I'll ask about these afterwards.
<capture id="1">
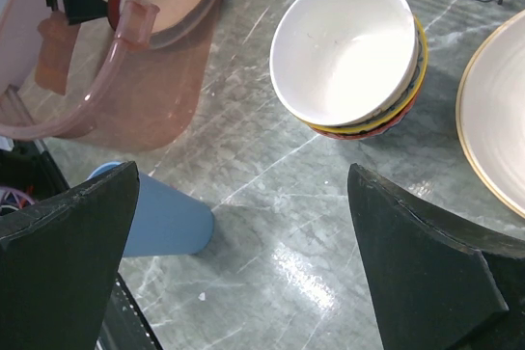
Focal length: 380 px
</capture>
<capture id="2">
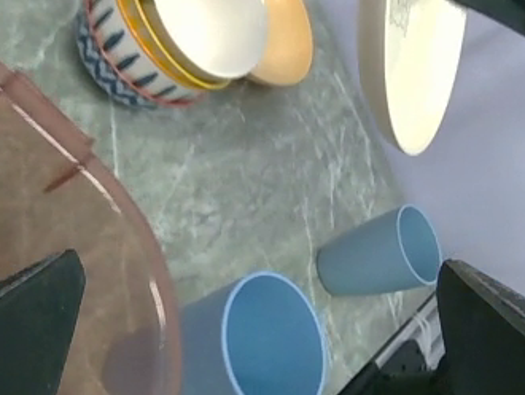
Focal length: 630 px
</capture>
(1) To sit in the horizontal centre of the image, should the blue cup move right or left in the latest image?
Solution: left
